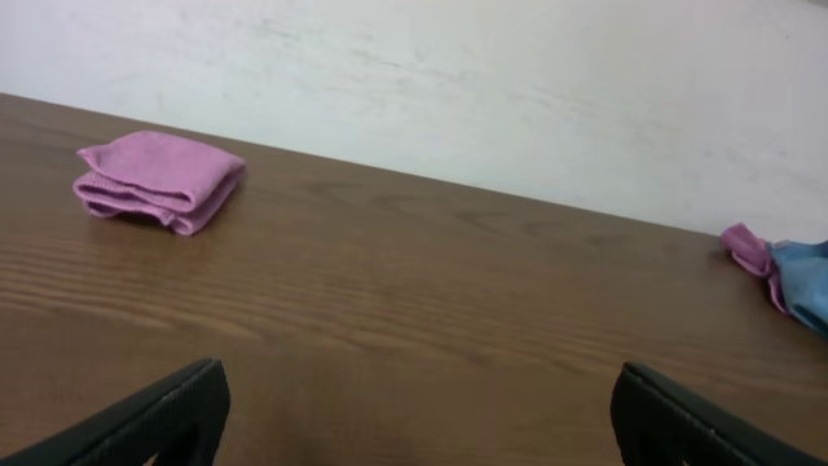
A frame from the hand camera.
[request] Is the target, the purple cloth at (162, 175), left or right of where the fingers are?
[reply] Left
[request] Estimate how far from the lens the purple cloth at (162, 175) is.
[reply] Approx. 0.370 metres
